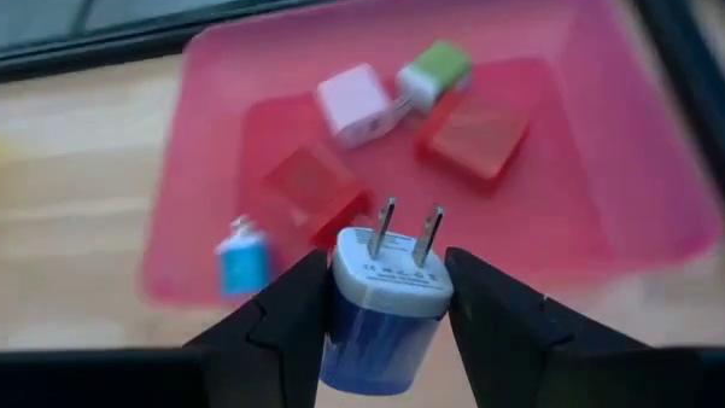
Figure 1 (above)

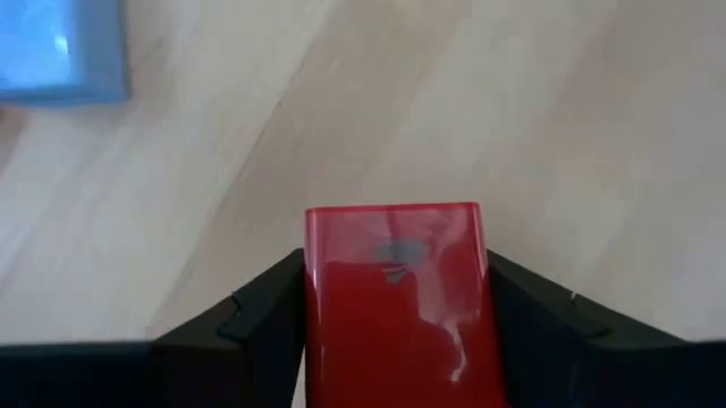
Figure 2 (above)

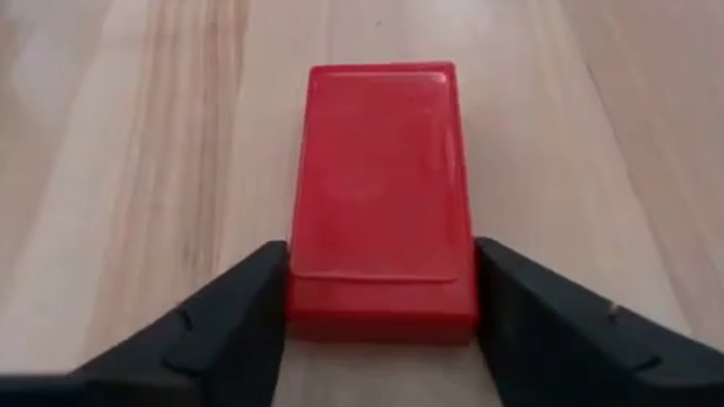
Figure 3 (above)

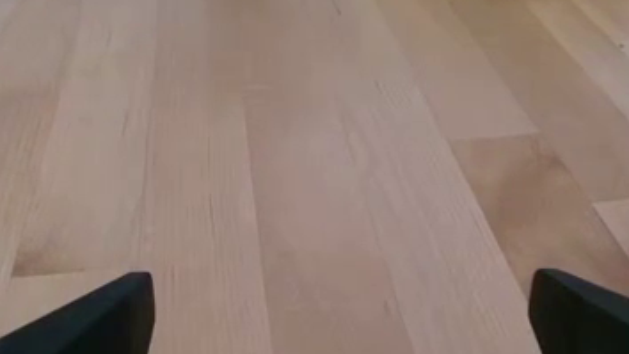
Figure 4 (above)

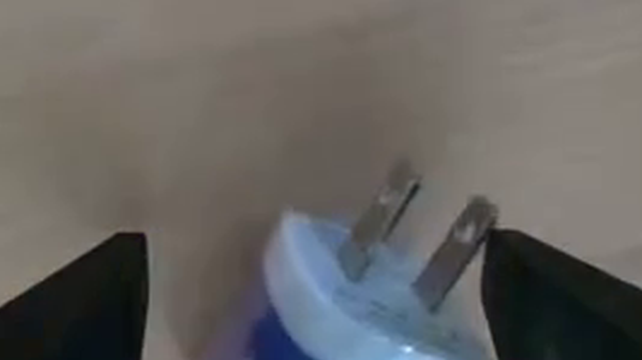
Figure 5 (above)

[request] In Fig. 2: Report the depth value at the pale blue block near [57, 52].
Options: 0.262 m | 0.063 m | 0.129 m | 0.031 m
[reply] 0.129 m
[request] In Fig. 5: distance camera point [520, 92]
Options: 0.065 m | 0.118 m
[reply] 0.118 m
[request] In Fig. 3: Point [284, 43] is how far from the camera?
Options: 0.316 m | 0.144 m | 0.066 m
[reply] 0.144 m
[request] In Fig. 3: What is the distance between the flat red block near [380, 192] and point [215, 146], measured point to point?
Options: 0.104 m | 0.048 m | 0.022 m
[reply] 0.048 m
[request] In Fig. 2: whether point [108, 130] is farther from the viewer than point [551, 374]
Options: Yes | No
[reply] Yes
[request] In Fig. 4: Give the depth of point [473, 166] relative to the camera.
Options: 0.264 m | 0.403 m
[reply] 0.264 m
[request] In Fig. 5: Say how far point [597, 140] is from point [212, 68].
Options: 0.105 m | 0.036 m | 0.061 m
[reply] 0.061 m
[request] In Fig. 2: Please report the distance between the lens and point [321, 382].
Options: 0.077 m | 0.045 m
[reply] 0.077 m
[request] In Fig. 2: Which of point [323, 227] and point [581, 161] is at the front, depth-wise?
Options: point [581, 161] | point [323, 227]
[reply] point [323, 227]
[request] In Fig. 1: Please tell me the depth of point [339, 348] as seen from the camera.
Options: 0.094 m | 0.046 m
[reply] 0.094 m
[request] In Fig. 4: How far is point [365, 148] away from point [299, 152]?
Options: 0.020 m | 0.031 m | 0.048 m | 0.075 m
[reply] 0.031 m
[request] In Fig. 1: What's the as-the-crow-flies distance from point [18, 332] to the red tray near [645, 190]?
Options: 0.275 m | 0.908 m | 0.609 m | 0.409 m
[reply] 0.409 m
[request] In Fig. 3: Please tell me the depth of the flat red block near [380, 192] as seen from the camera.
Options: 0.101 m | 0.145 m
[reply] 0.101 m
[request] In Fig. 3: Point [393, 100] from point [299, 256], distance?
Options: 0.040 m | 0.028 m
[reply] 0.040 m
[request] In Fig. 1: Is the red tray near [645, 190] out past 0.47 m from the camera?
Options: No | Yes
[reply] No
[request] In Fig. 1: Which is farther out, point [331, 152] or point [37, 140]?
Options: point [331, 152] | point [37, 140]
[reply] point [37, 140]
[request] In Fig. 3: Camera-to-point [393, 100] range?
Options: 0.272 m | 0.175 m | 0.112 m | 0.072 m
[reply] 0.112 m
